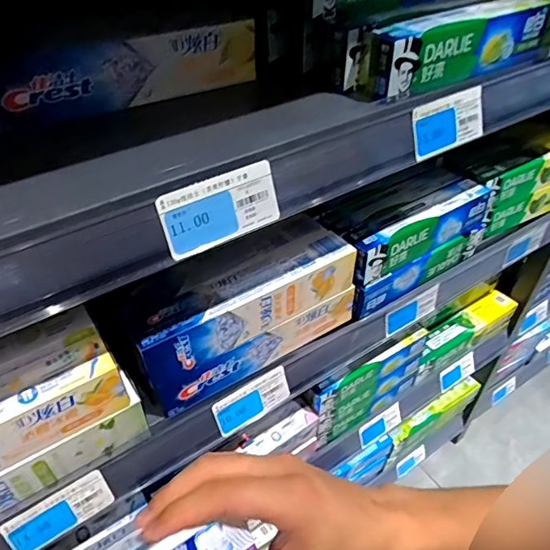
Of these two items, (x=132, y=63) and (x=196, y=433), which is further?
(x=196, y=433)

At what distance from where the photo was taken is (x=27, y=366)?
1.091 feet

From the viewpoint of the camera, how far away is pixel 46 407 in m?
0.319

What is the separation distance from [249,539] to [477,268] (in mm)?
494

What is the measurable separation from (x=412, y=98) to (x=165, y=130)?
0.224m

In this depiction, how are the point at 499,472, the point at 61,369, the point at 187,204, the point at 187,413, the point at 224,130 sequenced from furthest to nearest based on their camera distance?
1. the point at 499,472
2. the point at 187,413
3. the point at 224,130
4. the point at 61,369
5. the point at 187,204

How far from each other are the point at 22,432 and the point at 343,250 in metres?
0.297

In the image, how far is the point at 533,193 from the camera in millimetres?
640

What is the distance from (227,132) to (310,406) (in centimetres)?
37.6

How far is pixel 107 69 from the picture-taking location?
0.347 m

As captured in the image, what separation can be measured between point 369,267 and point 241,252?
0.128m

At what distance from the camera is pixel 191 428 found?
438 millimetres

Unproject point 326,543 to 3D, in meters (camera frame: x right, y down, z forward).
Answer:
(0.032, 0.163, 0.288)

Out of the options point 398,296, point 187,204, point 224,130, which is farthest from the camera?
point 398,296

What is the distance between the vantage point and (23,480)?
0.343 meters

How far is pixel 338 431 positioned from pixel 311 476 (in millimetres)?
389

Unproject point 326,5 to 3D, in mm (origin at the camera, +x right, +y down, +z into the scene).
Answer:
(39, -206, 369)

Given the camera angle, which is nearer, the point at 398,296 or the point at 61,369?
the point at 61,369

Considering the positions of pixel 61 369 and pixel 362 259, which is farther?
pixel 362 259

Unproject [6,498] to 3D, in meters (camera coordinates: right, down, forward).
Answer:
(-0.197, 0.164, 0.341)

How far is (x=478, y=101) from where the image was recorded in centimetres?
40.8

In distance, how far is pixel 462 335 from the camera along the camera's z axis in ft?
2.544

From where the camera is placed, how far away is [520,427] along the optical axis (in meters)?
1.166
